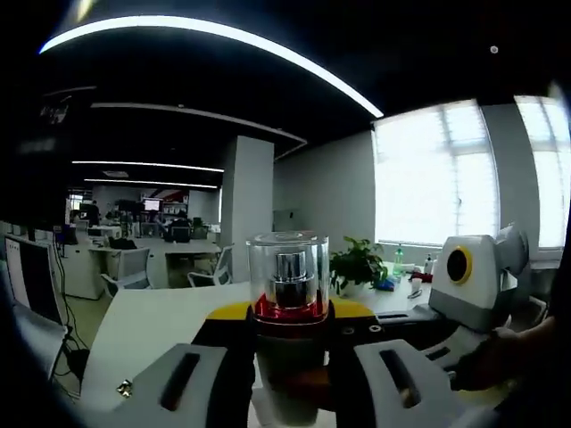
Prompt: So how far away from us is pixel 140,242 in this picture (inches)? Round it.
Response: 89 in

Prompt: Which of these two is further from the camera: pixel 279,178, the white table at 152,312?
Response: pixel 279,178

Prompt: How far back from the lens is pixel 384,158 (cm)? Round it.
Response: 239 cm

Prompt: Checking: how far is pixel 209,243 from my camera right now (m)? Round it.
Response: 2.94 m

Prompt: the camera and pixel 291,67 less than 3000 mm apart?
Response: yes

